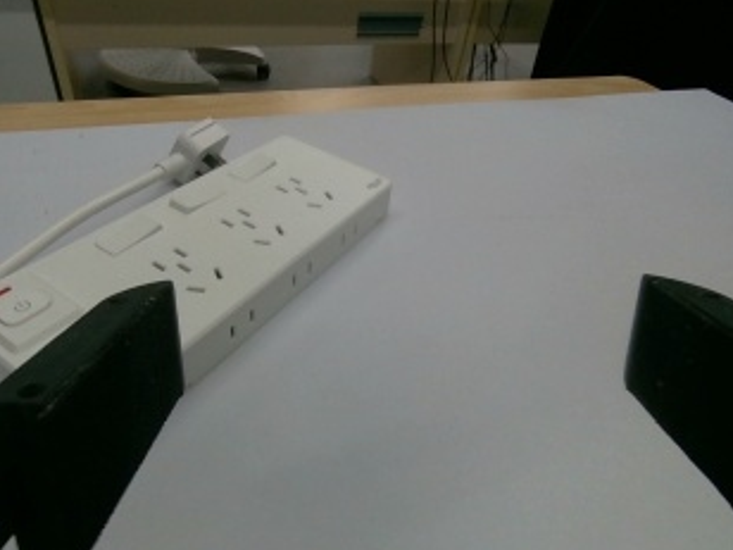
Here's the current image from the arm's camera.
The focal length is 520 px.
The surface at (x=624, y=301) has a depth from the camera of 11.8 inches.
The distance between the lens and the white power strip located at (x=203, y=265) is 9.2 inches.
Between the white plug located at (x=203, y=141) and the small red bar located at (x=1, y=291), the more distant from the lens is the white plug.
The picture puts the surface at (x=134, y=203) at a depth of 12.0 inches.
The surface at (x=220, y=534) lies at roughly 6.8 inches from the camera.
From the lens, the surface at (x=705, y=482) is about 8.5 inches away.
